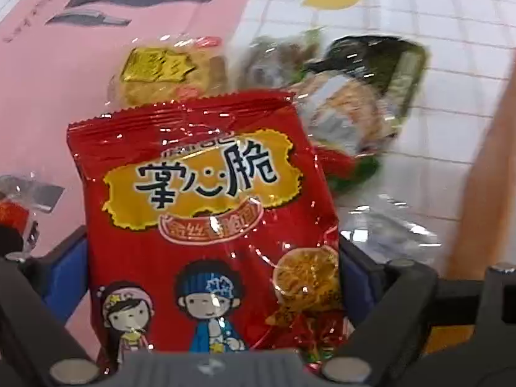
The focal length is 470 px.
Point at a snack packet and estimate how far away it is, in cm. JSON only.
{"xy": [186, 69], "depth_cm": 35.2}
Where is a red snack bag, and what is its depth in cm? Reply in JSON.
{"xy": [210, 212], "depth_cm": 13.1}
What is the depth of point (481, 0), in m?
0.421
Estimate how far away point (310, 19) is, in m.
0.426
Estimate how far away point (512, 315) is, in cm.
7.1
